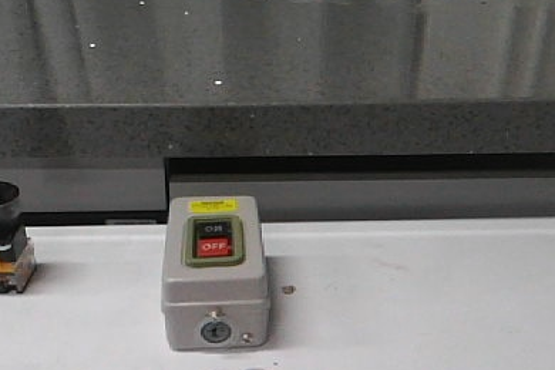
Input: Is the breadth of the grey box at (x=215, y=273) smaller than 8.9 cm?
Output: Yes
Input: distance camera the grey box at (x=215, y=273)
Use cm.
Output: 37.5 cm
